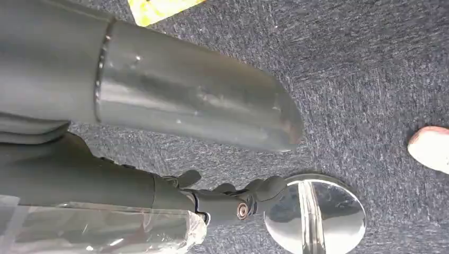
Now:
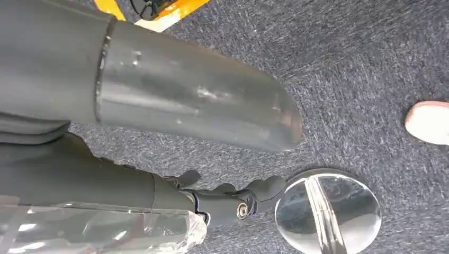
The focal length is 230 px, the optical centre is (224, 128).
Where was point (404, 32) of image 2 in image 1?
[428, 53]
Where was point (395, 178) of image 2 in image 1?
[387, 195]
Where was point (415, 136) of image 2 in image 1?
[415, 159]
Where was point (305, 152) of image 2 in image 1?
[304, 156]
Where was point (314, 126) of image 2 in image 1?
[318, 132]
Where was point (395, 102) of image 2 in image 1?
[402, 122]
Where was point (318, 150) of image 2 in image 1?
[317, 155]
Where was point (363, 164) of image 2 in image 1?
[358, 177]
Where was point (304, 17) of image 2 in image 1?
[329, 21]
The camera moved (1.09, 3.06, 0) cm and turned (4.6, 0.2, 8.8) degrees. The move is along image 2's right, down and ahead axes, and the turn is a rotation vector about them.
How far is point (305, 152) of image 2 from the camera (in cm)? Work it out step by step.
Match in image 1: (304, 156)
Lens distortion: small
Corrected for the turn = (304, 156) rotated by (-4.6, -0.2, -8.8) degrees = (309, 162)
Shift in y = 162 − 152 = 10 px
Pixels from centre = 162 − 128 = 34 px
Depth = (focal length × move down − pixels from centre × move ahead) ÷ shift = (230 × 3.06 − 34 × 0) ÷ 10 = (703.8 − 0) ÷ 10 = 703.8 ÷ 10 = 70.4 cm
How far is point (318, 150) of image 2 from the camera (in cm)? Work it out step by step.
Match in image 1: (317, 155)
Lens distortion: small
Corrected for the turn = (317, 155) rotated by (-4.6, -0.2, -8.8) degrees = (321, 159)
Shift in y = 159 − 150 = 9 px, too small to triangulate
Depth by eye ≈ 69.2 cm
